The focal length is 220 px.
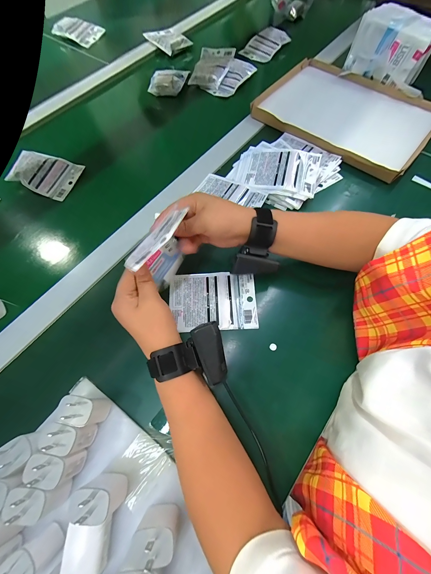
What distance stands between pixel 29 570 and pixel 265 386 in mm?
296

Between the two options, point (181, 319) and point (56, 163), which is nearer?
point (181, 319)

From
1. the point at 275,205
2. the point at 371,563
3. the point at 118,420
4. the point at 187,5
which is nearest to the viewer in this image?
the point at 371,563

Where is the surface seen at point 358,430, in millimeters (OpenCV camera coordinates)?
(140, 142, 212)

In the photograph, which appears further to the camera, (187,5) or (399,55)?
(187,5)

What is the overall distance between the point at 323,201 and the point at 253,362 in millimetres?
331

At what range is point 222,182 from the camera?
45.3cm

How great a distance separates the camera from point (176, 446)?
22.9 cm

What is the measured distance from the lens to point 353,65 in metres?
0.55

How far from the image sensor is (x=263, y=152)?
46.6 cm

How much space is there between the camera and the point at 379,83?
543 mm

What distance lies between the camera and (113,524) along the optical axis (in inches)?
9.41

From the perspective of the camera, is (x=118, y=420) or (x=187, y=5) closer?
(x=118, y=420)

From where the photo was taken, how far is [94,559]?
21.1 cm

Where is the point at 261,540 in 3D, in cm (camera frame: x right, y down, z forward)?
(4.0, 21.7, 17.9)

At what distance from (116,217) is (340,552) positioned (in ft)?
5.37

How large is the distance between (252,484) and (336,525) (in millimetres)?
80

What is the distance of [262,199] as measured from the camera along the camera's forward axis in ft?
1.39

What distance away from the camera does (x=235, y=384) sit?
0.30 metres

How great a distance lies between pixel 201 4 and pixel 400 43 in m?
0.82

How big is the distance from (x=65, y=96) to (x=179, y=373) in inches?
38.09

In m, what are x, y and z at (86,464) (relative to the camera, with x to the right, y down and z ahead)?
(-0.160, 0.221, 0.267)

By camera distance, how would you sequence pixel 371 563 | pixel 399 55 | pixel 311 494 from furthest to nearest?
pixel 399 55 → pixel 311 494 → pixel 371 563
